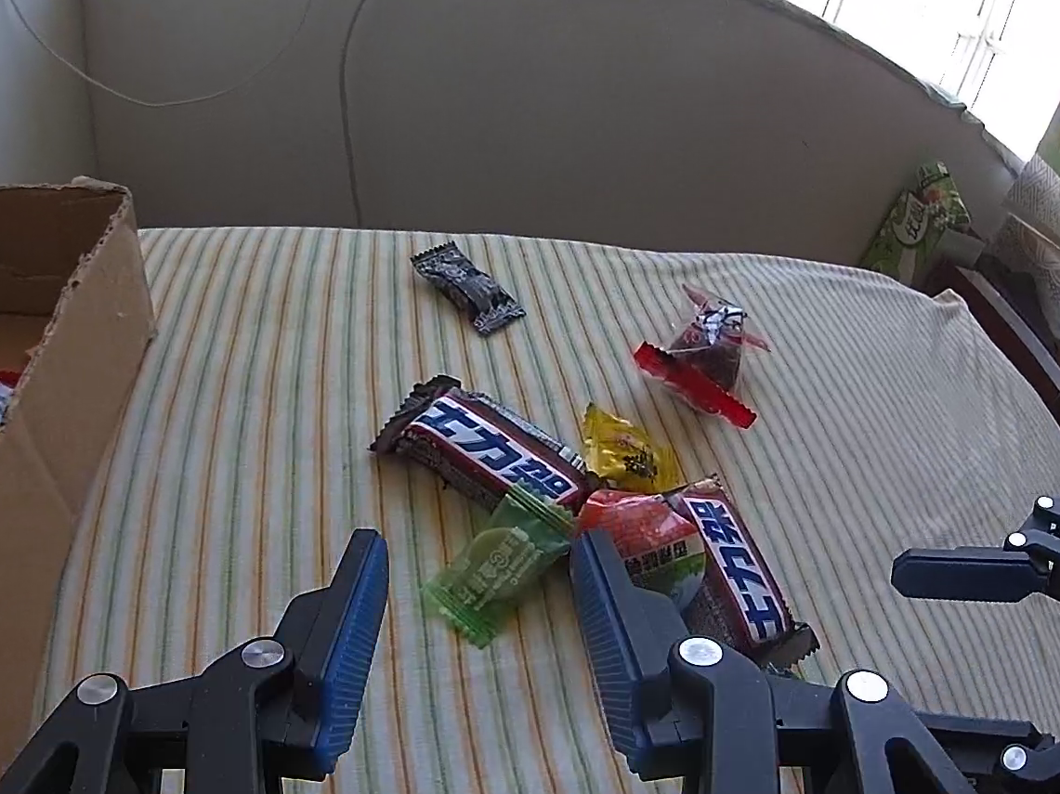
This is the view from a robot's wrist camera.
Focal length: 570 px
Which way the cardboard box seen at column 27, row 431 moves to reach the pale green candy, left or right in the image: right.
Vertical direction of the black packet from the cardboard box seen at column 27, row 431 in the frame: up
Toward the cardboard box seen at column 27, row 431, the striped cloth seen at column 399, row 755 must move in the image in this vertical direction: up.
